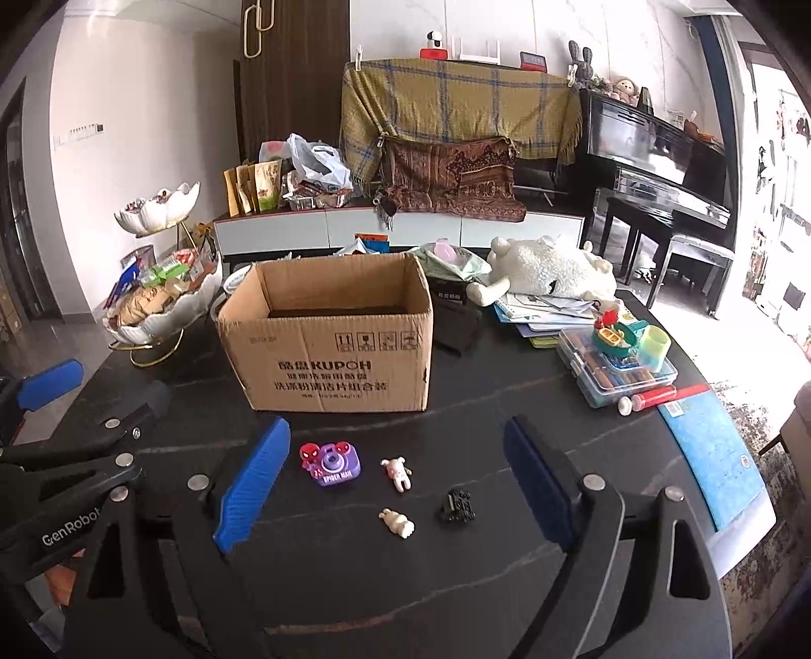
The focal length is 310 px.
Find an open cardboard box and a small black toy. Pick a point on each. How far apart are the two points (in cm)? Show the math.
Open cardboard box: at (330, 340), depth ≈ 31.0 cm
Small black toy: at (457, 506), depth ≈ 25.5 cm
Difference across the image ≈ 19.9 cm
Depth difference = 31.0 − 25.5 = 5.5 cm
Total distance = √(difference across the image² + depth difference²) = √(19.9² + 5.5²) = 20.6 cm
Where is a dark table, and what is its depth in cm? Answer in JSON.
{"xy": [406, 583], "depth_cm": 21.5}
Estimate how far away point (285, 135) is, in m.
1.49
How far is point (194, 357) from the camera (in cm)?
47.9
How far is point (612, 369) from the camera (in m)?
0.37
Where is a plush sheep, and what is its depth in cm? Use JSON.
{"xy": [553, 269], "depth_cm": 50.9}
